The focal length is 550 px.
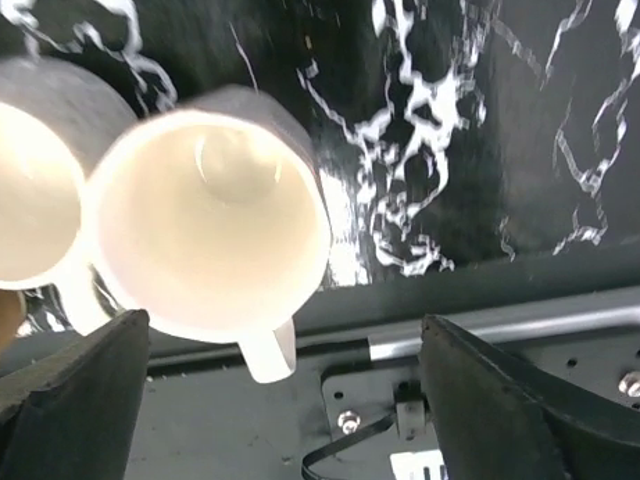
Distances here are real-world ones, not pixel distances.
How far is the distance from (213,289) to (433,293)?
6.51 inches

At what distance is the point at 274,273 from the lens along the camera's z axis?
0.674 feet

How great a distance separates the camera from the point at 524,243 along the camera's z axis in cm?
31.3

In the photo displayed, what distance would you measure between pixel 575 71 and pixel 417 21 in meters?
0.083

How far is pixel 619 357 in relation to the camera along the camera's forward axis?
32.9cm

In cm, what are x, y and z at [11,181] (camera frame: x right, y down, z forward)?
(-16.0, -3.1, 27.2)

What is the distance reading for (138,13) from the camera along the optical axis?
26.0 centimetres

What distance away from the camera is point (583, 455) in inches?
2.67

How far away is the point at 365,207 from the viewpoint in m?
0.301

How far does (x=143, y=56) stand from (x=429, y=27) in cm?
14.1

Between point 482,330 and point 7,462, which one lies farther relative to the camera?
point 482,330

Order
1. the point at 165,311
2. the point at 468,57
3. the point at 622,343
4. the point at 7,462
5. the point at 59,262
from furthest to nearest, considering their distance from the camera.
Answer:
the point at 622,343, the point at 468,57, the point at 59,262, the point at 165,311, the point at 7,462

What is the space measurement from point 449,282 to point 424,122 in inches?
3.77

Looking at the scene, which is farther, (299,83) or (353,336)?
(353,336)

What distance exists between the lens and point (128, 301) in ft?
0.618

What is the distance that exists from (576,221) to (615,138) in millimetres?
47

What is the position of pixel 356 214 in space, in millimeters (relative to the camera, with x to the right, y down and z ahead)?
(19, -14, 303)

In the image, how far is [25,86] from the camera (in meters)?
0.202

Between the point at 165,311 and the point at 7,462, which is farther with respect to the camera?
the point at 165,311

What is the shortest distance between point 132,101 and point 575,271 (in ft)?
0.865

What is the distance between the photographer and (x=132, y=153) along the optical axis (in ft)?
0.574

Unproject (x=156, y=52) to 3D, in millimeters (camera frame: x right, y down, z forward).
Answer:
(-81, -93, 268)

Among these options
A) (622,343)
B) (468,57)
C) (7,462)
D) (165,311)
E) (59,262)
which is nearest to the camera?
(7,462)
